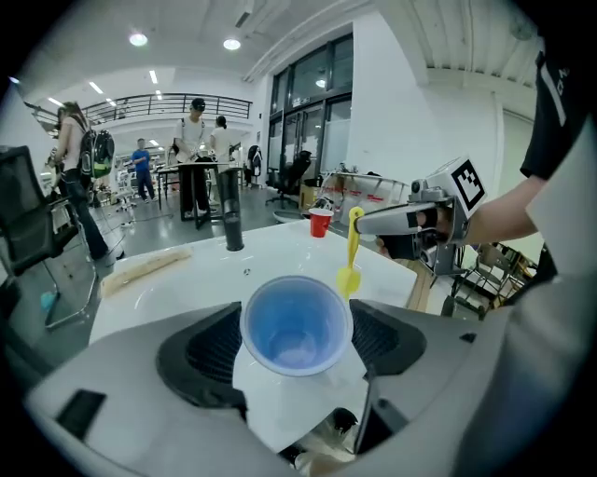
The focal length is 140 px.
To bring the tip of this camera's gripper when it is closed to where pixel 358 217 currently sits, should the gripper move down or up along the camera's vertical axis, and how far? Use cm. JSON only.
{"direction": "up", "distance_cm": 7.9}

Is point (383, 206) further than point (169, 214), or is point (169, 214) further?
point (169, 214)

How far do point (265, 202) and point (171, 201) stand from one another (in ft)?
7.393

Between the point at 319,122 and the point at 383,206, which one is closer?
the point at 383,206

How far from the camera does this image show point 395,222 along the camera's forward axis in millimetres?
146

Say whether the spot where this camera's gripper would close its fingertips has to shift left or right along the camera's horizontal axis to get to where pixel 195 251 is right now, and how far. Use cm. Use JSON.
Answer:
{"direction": "left", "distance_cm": 25.3}

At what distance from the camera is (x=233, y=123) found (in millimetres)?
4395

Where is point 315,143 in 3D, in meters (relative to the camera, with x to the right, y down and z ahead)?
(0.494, -2.387, 3.212)

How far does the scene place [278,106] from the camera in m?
3.832

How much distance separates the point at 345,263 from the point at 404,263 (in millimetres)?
1601

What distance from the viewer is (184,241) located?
4.084ft

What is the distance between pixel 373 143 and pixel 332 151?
4.010 ft

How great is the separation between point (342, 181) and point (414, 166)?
1.153 m

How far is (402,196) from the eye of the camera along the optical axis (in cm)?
172.1

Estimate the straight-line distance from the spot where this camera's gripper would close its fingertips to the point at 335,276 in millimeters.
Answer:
209

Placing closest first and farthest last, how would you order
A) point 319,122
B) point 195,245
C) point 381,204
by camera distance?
point 195,245 < point 381,204 < point 319,122

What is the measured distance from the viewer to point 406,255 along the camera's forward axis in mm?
189

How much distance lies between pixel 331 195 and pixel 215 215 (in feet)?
5.752

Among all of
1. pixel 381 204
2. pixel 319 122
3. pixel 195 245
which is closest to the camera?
pixel 195 245

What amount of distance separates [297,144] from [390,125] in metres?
2.617

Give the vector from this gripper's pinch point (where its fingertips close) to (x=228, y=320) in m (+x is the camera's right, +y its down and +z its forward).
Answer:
(-0.046, -0.007, -0.043)

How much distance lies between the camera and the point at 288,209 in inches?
103.02

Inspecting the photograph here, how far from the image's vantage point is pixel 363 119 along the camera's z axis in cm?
190.1

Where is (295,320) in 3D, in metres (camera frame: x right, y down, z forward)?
(-0.001, 0.065, 0.099)

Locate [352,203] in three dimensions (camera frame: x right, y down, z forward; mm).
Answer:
(815, -477, 1959)

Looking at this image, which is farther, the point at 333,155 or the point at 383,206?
the point at 333,155

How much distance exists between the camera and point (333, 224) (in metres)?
2.127
